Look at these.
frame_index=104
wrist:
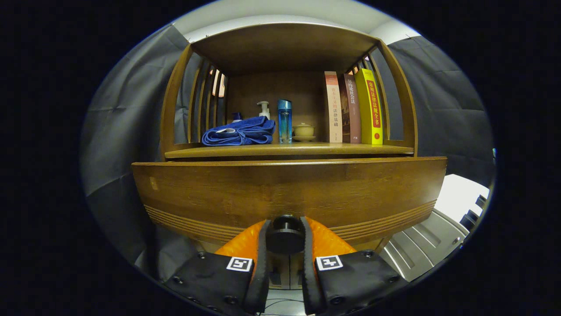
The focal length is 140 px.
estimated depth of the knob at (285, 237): 118 mm
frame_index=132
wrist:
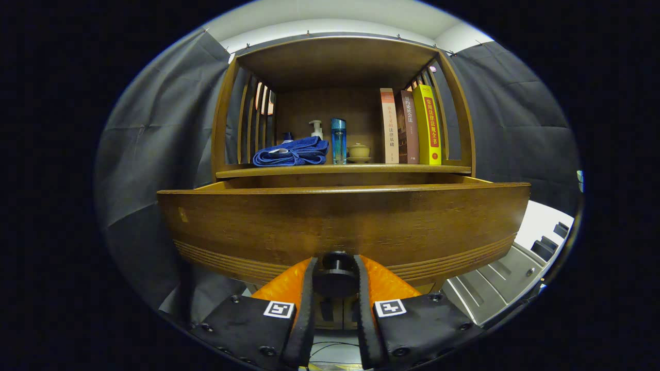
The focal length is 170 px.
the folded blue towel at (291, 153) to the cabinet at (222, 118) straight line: 215 mm
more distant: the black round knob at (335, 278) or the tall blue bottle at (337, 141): the tall blue bottle
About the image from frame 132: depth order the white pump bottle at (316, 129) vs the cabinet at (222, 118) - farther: the white pump bottle
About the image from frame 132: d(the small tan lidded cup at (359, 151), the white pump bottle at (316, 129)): 199 mm
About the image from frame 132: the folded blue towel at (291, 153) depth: 404 mm
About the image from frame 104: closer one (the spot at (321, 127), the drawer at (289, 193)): the drawer at (289, 193)
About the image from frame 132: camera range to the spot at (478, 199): 143 mm
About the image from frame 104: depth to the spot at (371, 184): 152 mm
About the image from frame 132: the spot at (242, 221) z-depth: 154 mm
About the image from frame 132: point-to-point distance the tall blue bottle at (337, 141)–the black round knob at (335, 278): 555 mm
